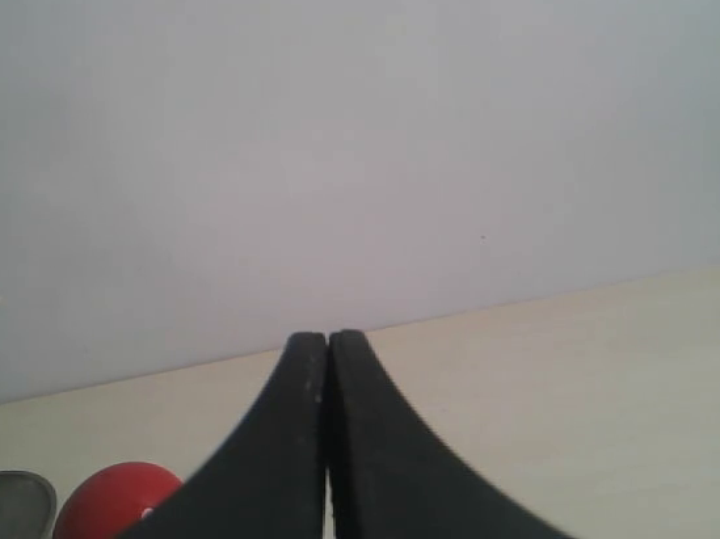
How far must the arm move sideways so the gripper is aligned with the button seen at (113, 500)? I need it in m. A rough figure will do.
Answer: Best guess: 0.13 m left.
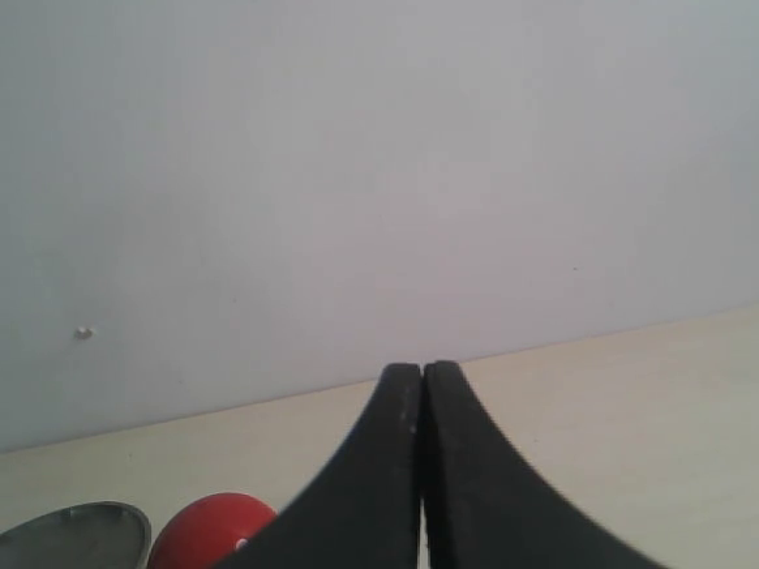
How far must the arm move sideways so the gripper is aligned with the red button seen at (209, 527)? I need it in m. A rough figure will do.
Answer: Best guess: 0.13 m left.
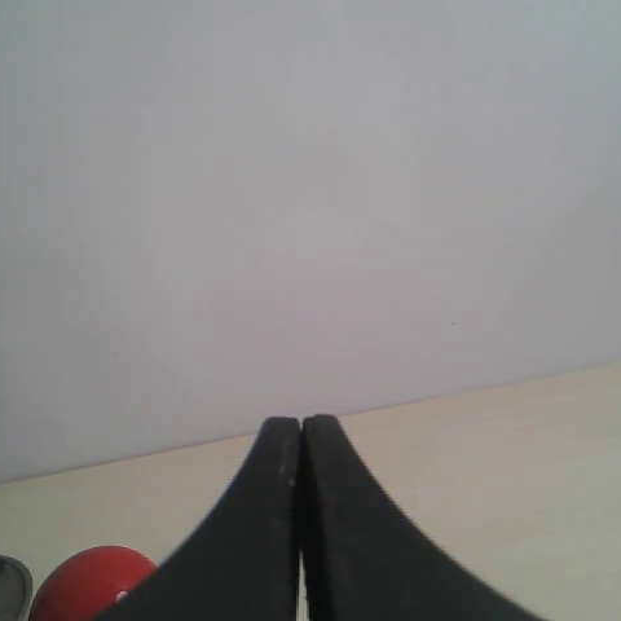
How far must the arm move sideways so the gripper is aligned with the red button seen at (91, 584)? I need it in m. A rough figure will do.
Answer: Best guess: 0.13 m left.
